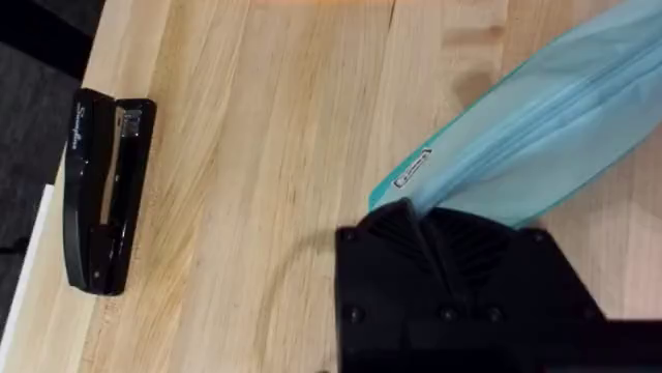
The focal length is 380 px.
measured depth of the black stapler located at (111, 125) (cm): 32.8
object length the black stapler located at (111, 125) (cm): 16.5
